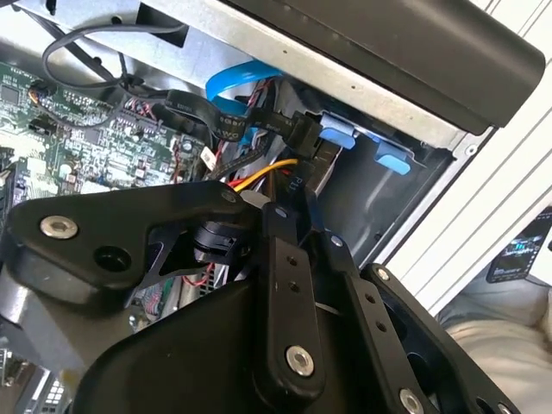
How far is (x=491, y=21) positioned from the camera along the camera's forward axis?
0.124m

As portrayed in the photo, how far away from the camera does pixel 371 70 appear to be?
122 millimetres

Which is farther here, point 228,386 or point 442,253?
point 442,253

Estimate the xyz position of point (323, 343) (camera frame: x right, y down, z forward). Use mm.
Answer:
(11, 32, 79)

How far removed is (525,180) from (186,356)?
17.27 inches

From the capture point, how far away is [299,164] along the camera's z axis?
14.3 cm

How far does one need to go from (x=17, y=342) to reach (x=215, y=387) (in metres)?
0.043

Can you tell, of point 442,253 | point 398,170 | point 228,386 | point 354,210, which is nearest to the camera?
point 228,386

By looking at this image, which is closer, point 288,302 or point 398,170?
point 288,302

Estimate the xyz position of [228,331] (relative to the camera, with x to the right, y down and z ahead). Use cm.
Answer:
(-1.0, 2.7, 7.2)

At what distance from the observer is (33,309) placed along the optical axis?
0.065m

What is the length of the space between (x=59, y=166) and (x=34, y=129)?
3.4 cm

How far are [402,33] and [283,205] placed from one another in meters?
0.072

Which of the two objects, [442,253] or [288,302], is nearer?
[288,302]

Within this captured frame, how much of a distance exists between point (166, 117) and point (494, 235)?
0.407 metres

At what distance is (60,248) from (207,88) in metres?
0.097

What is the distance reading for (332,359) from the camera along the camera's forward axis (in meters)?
0.076

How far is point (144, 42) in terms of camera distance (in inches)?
6.73

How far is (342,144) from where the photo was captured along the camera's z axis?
148mm

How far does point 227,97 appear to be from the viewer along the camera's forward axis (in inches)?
7.51

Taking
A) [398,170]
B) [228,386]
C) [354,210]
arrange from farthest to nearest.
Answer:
[354,210], [398,170], [228,386]

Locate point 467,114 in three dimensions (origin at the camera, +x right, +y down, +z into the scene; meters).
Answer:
(0.076, -0.037, 0.135)

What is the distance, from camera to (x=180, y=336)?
66mm
